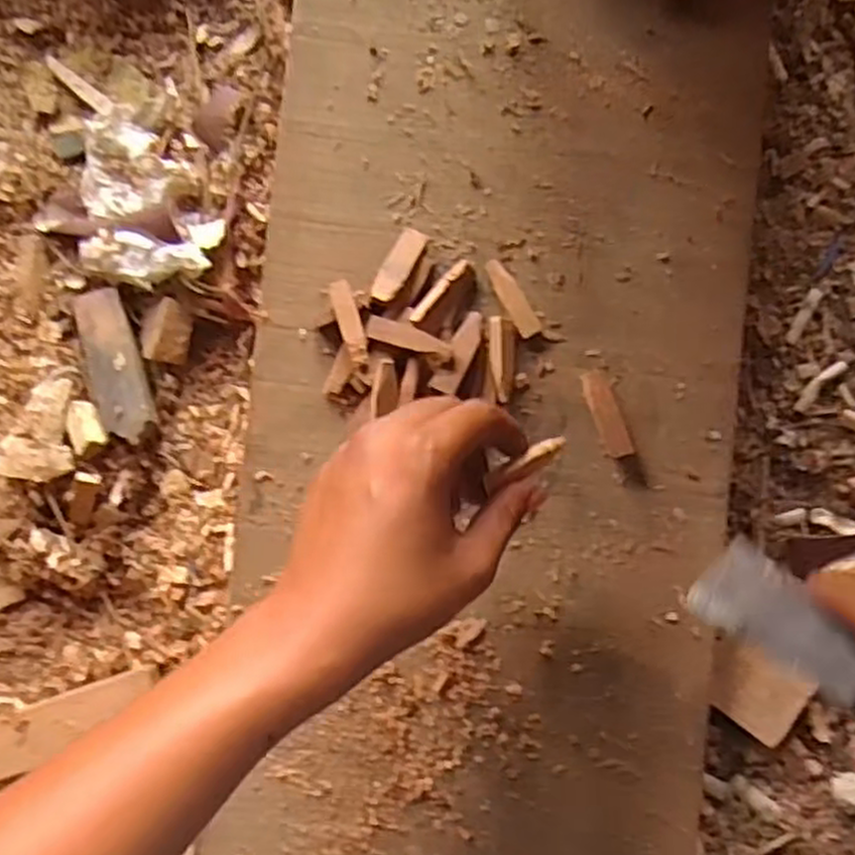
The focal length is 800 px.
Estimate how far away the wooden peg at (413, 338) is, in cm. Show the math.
Edge pixels: (365, 325), (450, 349)
Actual span ≈ 4.7 cm
Span in the image = √((450 - 365)² + (349 - 325)²) = 88 px
Depth = focal length · actual span / span in the image = 800 · 4.7 / 88 = 42.7 cm
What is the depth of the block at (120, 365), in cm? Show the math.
Edge pixels: (92, 290), (136, 443)
Actual span ≈ 9.3 cm
Span in the image = √((136 - 92)² + (443 - 290)²) = 159 px
Depth = focal length · actual span / span in the image = 800 · 9.3 / 159 = 46.8 cm
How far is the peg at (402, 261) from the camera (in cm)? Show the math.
Edge pixels: (418, 230), (376, 302)
Actual span ≈ 4.5 cm
Span in the image = √((418 - 376)² + (302 - 230)²) = 83 px
Depth = focal length · actual span / span in the image = 800 · 4.5 / 83 = 43.4 cm
